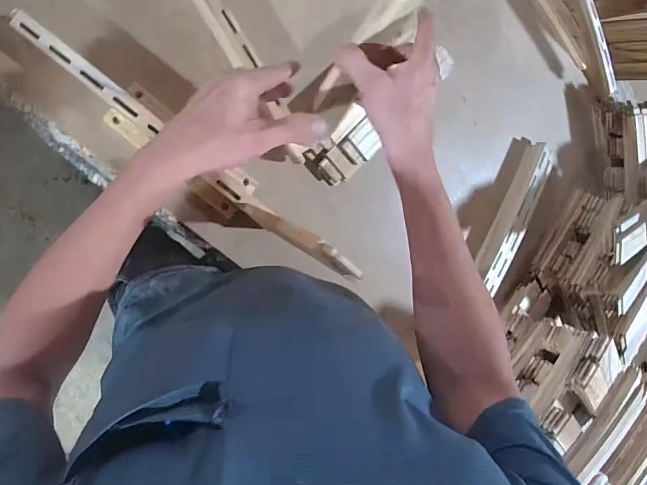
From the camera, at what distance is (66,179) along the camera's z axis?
1113 mm

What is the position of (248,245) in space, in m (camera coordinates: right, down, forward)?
(-0.099, 0.004, 0.561)

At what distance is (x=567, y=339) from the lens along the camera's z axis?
62.7cm

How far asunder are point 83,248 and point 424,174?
290 millimetres

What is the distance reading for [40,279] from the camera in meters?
0.274

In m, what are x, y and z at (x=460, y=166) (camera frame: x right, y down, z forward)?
(0.224, -0.121, 0.659)

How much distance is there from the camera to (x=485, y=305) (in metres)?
0.370

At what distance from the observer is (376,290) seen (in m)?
0.650

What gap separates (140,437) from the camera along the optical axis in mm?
212

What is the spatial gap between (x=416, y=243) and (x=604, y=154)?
0.727 metres

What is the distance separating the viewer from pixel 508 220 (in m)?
0.692

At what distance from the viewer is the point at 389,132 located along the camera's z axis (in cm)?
37.2

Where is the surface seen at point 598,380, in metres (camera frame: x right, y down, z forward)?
(0.453, 0.214, 0.558)

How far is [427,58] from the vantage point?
0.361 m
